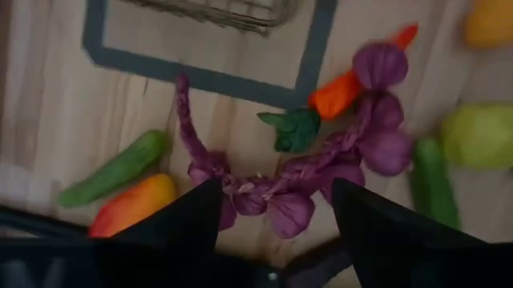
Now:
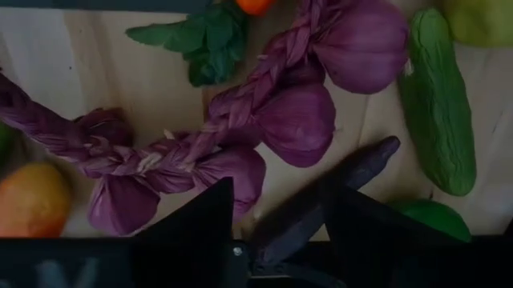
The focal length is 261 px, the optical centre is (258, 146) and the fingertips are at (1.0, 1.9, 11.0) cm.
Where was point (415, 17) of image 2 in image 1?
[419, 140]
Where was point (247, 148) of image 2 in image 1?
[305, 195]
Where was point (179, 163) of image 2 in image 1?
[264, 192]
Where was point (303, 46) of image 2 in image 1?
[352, 143]
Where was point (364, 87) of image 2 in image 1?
[384, 169]
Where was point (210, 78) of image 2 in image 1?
[287, 148]
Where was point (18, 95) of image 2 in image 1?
[194, 132]
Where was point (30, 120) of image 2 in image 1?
[195, 147]
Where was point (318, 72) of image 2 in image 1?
[358, 157]
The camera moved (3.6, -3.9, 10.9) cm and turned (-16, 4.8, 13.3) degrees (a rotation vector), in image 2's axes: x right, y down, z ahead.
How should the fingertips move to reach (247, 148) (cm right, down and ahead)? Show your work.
Same point in image 1: (305, 195)
Lens distortion: small
Without the rotation = (305, 195) rotated by (16, -4.8, -13.3) degrees = (284, 113)
Disparity in x = 284 - 247 = 37 px
Pixels from centre = 284 - 258 = 26 px
Depth = (focal length × move right - pixels from centre × move ahead) / disparity = (261 × 3.6 - 26 × 10.9) / 37 = (939.6 - 283.4) / 37 = 656.2 / 37 = 17.7 cm
Right of the camera = (x - centre x) × depth / focal length = (247 - 258) × 17.7 / 261 = -0.7 cm
Down from the camera = (y - centre y) × depth / focal length = (148 - 146) × 17.7 / 261 = 0.1 cm
Offset = (right, down, depth) - fingertips = (-0.7, 0.1, 17.7) - (1.0, 1.9, 11.0) = (-1.7, -1.8, 6.7) cm
Would the fingertips close on that exact spot? no
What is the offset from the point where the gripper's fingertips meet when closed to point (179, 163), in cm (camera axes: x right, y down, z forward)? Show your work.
Same point in image 1: (264, 192)
Lens distortion: small
Without the rotation = (264, 192) rotated by (16, -4.8, -13.3) degrees = (244, 119)
Disparity in x = 244 - 179 = 65 px
Pixels from centre = 244 - 258 = -14 px
Depth = (focal length × move right - pixels from centre × move ahead) / disparity = (261 × 3.6 - (-14) × 10.9) / 65 = (939.6 - (-152.6)) / 65 = 1092.2 / 65 = 16.8 cm
Right of the camera = (x - centre x) × depth / focal length = (179 - 258) × 16.8 / 261 = -5.1 cm
Down from the camera = (y - centre y) × depth / focal length = (163 - 146) × 16.8 / 261 = 1.1 cm
Offset = (right, down, depth) - fingertips = (-5.1, 1.1, 16.8) - (1.0, 1.9, 11.0) = (-6.1, -0.8, 5.8) cm
Would the fingertips close on that exact spot? no
